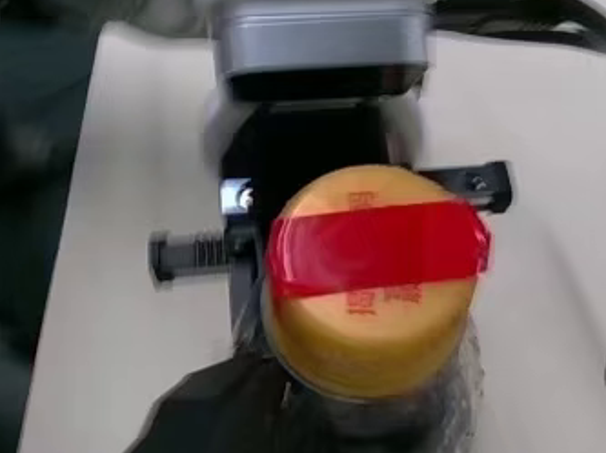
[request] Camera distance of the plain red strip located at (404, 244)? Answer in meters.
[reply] It's roughly 0.099 meters from the lens.
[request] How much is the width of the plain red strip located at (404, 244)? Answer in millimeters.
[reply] It measures about 12 millimeters.
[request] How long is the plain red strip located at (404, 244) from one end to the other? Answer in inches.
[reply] 1.2 inches.
